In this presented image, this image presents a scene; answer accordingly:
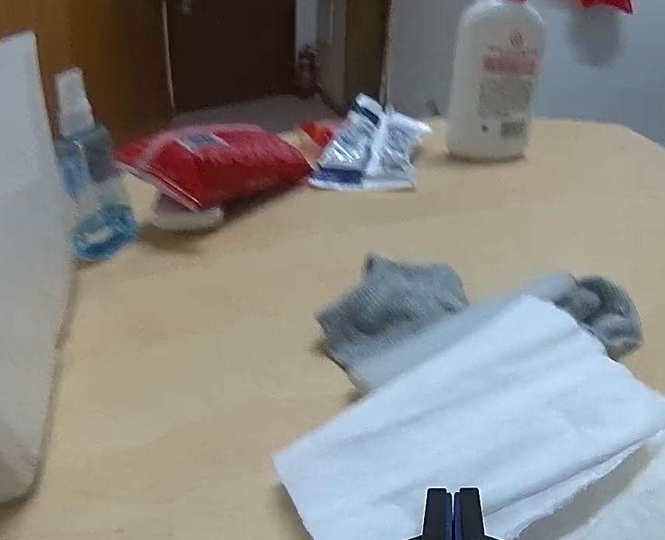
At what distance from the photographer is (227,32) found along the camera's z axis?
11.537 ft

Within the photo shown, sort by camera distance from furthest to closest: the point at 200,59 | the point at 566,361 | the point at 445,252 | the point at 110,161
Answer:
the point at 200,59 → the point at 110,161 → the point at 445,252 → the point at 566,361

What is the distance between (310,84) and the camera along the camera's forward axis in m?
3.70

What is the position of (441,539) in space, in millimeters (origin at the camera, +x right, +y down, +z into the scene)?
(20, 54, 83)

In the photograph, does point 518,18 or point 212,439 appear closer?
point 212,439

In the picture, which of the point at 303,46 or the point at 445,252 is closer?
the point at 445,252

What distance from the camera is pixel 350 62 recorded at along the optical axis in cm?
282.4

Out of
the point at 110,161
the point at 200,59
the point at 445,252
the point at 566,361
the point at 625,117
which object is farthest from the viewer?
the point at 200,59

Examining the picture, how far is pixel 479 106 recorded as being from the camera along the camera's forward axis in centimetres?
36.4

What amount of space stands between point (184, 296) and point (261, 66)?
3.94 m

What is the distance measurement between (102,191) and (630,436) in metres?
0.32

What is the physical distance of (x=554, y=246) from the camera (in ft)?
0.89

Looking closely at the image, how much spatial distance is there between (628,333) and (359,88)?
295.9 centimetres

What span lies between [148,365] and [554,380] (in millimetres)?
177

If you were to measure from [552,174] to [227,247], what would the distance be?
269mm

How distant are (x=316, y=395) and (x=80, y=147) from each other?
22.5cm

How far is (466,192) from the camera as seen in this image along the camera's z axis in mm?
339

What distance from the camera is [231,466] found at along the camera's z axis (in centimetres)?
16.2

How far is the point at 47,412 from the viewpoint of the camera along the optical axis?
7.50 inches

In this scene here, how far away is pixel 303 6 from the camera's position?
3.53m

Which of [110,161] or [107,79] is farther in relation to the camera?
[107,79]

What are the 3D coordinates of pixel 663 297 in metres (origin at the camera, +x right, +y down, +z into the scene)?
(0.188, 0.008, 0.225)

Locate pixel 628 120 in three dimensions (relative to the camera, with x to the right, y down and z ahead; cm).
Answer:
(119.2, -71.4, 169.2)
